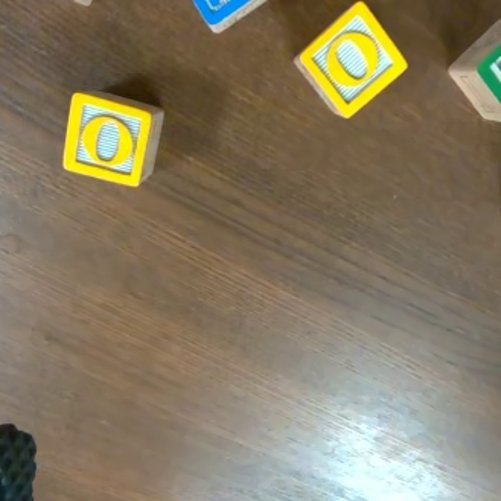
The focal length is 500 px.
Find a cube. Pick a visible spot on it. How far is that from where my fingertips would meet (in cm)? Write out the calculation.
Where the fingertips would meet: at (271, 450), depth ≈ 9.5 cm
Cube: at (114, 124), depth ≈ 18.9 cm
Forward = object depth - fingertip depth = 18.9 - 9.5 = 9.4 cm
Right of the fingertips ≈ -6.1 cm
Down from the fingertips ≈ -9.2 cm
Total distance = sqrt(forward^2 + right^2 + down^2) = sqrt(9.4^2 + (-6.1)^2 + (-9.2)^2) = 14.5 cm
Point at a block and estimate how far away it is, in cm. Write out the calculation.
Pixel: (352, 61)
Opposite edges: (317, 91), (384, 33)
Size in the image = sqrt((384 - 317)^2 + (91 - 33)^2) = 89 px
Physical size ≈ 3.2 cm
Distance from the camera = focal length * physical size / size in the image = 500 * 3.2 / 89 = 18.0 cm
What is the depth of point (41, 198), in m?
0.228
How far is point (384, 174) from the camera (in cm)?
23.0
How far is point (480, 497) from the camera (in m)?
0.305
